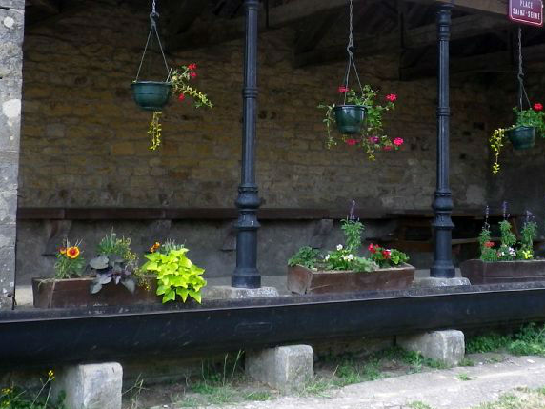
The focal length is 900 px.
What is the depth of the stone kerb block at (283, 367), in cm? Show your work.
Endpoints: (244, 371), (314, 363)
Actual span ≈ 39.3 cm
Span in the image = √((314 − 244)² + (371 − 363)²) = 70 px
Depth = focal length × actual span ÷ span in the image = 900 × 39.3 ÷ 70 = 505.3 cm
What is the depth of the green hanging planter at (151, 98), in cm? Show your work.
Endpoints: (132, 95), (171, 95)
Actual span ≈ 23.1 cm
Span in the image = 171 − 132 = 39 px
Depth = focal length × actual span ÷ span in the image = 900 × 23.1 ÷ 39 = 533.1 cm
